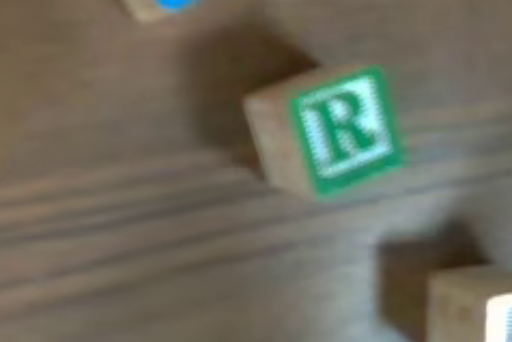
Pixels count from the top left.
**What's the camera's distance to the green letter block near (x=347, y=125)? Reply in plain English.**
The distance between the lens and the green letter block near (x=347, y=125) is 7.6 inches.

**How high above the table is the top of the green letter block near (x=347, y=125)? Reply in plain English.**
The top of the green letter block near (x=347, y=125) is 1.2 inches above the table.

